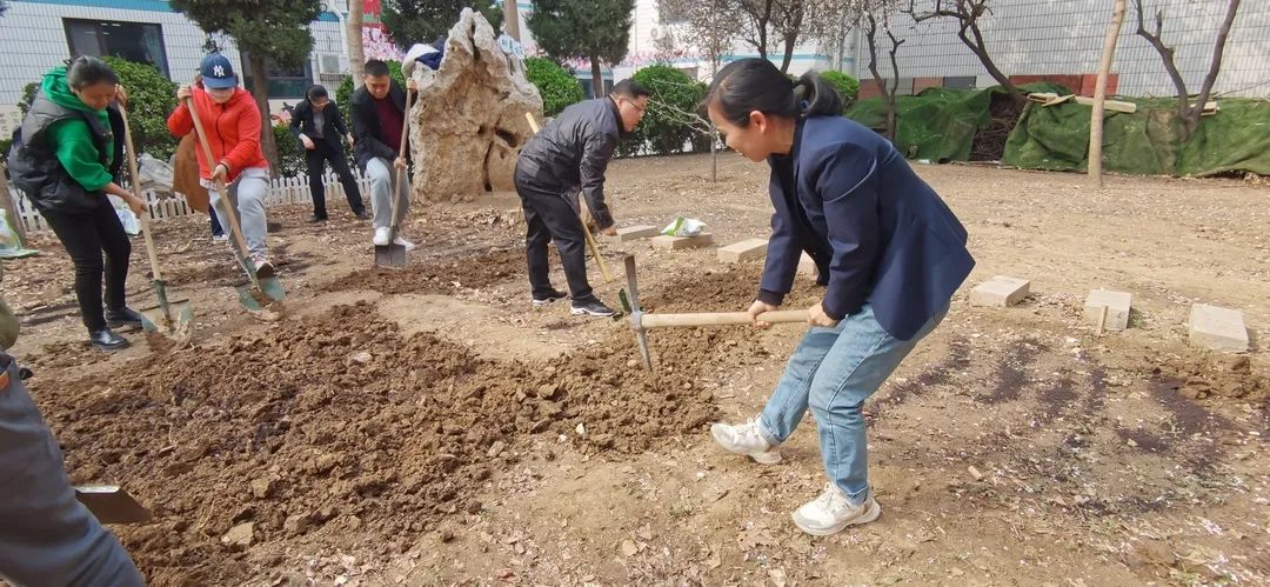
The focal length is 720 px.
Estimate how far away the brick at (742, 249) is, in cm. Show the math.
Endpoints: (716, 257), (767, 244)
Real size ~ 40.9 cm
Apparent size = sqrt((767 - 716)**2 + (257 - 244)**2) = 53 px
Distance from the camera = focal length * real size / apparent size = 720 * 40.9 / 53 = 555.6 cm
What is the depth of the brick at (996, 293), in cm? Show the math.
Endpoints: (970, 291), (1030, 291)
Real size ~ 36.2 cm
Apparent size = 1030 - 970 = 60 px
Distance from the camera = focal length * real size / apparent size = 720 * 36.2 / 60 = 434.4 cm
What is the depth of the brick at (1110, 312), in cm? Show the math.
Endpoints: (1083, 309), (1131, 309)
Real size ~ 26.5 cm
Apparent size = 1131 - 1083 = 48 px
Distance from the camera = focal length * real size / apparent size = 720 * 26.5 / 48 = 397.5 cm
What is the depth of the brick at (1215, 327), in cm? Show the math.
Endpoints: (1187, 327), (1246, 328)
Real size ~ 30.2 cm
Apparent size = sqrt((1246 - 1187)**2 + (328 - 327)**2) = 59 px
Distance from the camera = focal length * real size / apparent size = 720 * 30.2 / 59 = 368.5 cm
